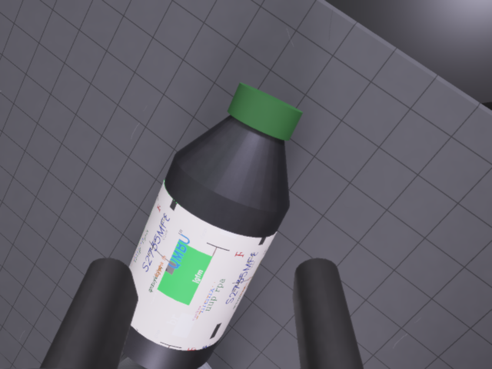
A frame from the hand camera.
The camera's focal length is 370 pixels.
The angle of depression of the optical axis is 70 deg.
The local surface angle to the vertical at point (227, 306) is 26 deg.
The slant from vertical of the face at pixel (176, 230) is 78 deg.
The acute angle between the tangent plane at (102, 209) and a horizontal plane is 0 deg.
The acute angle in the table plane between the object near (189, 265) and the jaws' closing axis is 64 deg.
